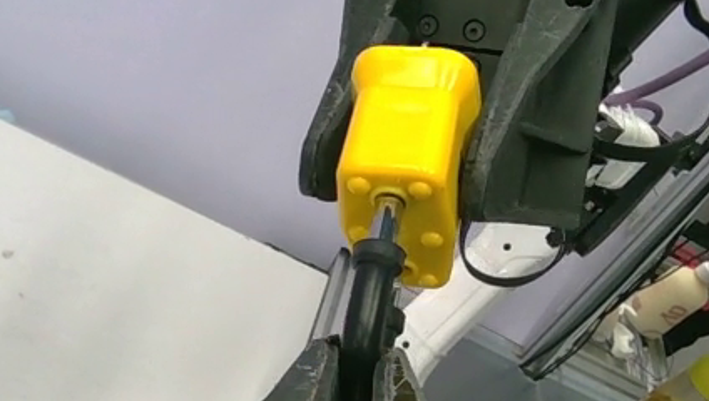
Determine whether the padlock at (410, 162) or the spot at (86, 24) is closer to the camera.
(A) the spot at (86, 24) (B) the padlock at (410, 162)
(B) the padlock at (410, 162)
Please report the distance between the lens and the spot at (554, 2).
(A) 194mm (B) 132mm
(A) 194mm
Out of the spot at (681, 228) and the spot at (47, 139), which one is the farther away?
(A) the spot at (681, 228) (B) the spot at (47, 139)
(B) the spot at (47, 139)
